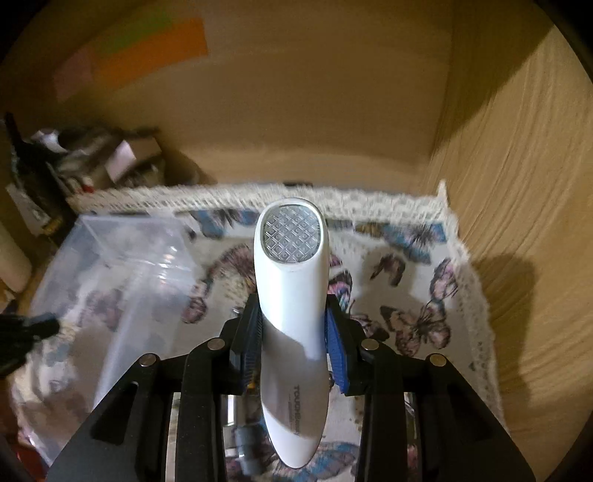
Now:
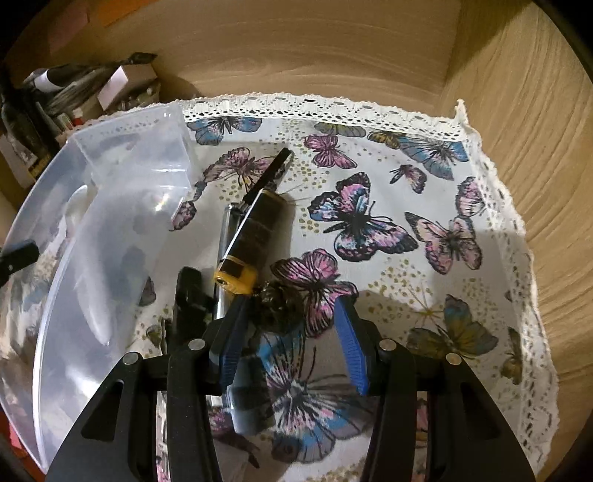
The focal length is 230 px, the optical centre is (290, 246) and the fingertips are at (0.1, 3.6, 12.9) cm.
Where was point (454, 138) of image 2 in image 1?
[435, 219]
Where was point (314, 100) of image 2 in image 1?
[305, 192]
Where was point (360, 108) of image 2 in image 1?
[348, 199]
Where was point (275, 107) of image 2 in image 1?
[270, 199]
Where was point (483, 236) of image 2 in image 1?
[454, 316]
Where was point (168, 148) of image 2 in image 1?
[172, 244]
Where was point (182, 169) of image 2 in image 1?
[186, 267]
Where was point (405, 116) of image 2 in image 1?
[389, 202]
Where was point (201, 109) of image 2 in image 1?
[204, 197]
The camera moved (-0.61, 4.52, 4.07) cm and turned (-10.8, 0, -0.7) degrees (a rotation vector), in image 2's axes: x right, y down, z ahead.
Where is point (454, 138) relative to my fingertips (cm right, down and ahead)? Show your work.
Match in image 1: (435, 219)
Lens distortion: too large to triangulate
Estimated depth ≈ 18.7 cm
Right of the camera ≈ 18.5 cm
Down from the camera ≈ -12.2 cm
From the fingertips = (right, down, depth) - fingertips = (18.5, -12.2, 18.7) - (0.1, 3.6, 12.9) = (18.4, -15.8, 5.8) cm
Between the fingers? no
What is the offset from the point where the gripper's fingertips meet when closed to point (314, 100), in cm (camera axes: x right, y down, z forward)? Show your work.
Match in image 1: (305, 192)
Lens distortion: too large to triangulate
Estimated depth ≈ 21.5 cm
Right of the camera ≈ 2.6 cm
Down from the camera ≈ -16.1 cm
From the fingertips = (right, down, depth) - fingertips = (2.6, -16.1, 21.5) - (0.1, 3.6, 12.9) = (2.5, -19.7, 8.6) cm
Between the fingers? no
